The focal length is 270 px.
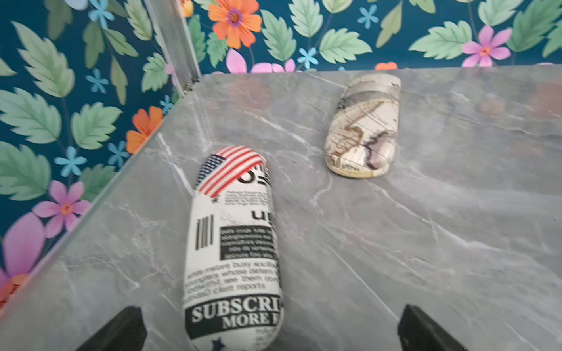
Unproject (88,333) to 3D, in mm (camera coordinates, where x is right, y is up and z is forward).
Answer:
(-132, -101, 182)

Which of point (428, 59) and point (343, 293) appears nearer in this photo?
point (343, 293)

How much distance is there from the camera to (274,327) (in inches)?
5.85

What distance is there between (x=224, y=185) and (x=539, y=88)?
0.403 metres

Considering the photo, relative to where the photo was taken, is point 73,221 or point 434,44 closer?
point 73,221

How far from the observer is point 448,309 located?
17.0cm

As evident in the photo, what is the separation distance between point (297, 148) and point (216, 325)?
190 millimetres

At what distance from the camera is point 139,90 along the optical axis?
38.4cm

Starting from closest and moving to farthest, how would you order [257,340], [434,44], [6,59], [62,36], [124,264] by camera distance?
1. [257,340]
2. [124,264]
3. [6,59]
4. [62,36]
5. [434,44]

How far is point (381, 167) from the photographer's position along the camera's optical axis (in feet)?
0.744

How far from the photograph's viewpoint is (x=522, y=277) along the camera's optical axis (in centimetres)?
17.9

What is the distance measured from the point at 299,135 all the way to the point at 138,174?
19.4cm

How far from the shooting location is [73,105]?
30.6 cm

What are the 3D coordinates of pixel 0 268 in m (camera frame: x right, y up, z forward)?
(-0.268, -0.082, 0.248)

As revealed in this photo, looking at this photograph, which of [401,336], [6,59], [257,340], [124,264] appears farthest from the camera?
[6,59]

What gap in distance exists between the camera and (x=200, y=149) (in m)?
0.326

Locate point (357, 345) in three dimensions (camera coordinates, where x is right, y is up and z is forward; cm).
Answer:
(4.6, -9.5, 16.2)

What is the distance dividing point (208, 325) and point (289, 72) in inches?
15.36

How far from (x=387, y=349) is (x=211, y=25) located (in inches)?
17.87

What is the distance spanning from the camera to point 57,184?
0.964 feet

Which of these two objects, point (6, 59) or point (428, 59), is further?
point (428, 59)

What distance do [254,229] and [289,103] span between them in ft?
0.775

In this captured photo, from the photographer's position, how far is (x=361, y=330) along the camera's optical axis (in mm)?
168
